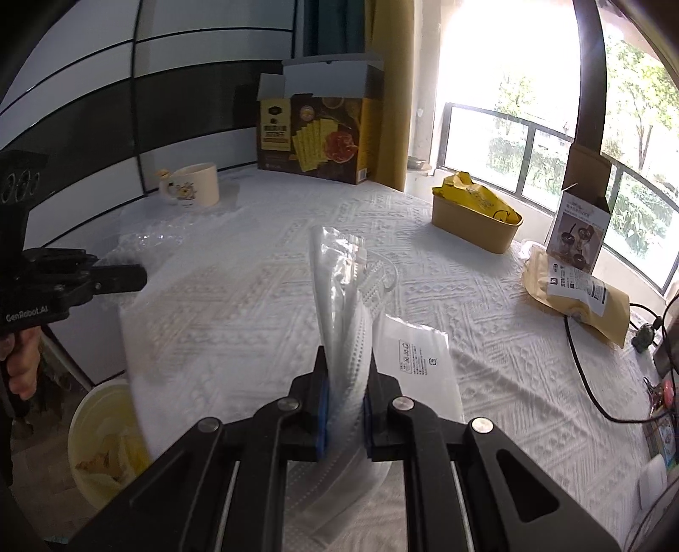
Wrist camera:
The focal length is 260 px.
Question: If you measured from the camera, would the spot at pixel (301, 368) or the spot at pixel (392, 97) be closer?
Answer: spot at pixel (301, 368)

Question: If you measured from the camera, would the spot at pixel (363, 342) or the spot at pixel (448, 224) be closer?
Answer: spot at pixel (363, 342)

Question: If you measured from the camera, would the spot at pixel (407, 266) or the spot at pixel (427, 152) be closer?
Answer: spot at pixel (407, 266)

Question: Tell me how far into the scene the spot at pixel (348, 499) sits, measured from the camera. In meters, please. Leave out the unit.
Answer: 0.078

Question: Calculate the distance from the spot at pixel (427, 152) to the spot at pixel (301, 368). In meters, please. Leave out the unit.
Answer: 2.252

